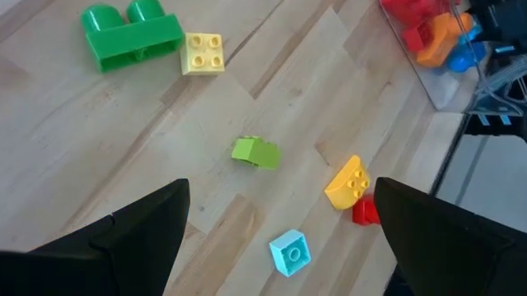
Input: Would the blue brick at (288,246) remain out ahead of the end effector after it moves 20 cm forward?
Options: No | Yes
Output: No
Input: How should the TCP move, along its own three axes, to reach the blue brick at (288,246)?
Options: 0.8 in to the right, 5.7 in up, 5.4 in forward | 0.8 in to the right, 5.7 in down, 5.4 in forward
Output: 0.8 in to the right, 5.7 in down, 5.4 in forward
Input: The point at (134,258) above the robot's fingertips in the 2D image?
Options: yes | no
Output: no
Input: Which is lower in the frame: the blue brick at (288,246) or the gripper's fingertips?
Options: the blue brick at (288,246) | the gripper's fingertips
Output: the blue brick at (288,246)
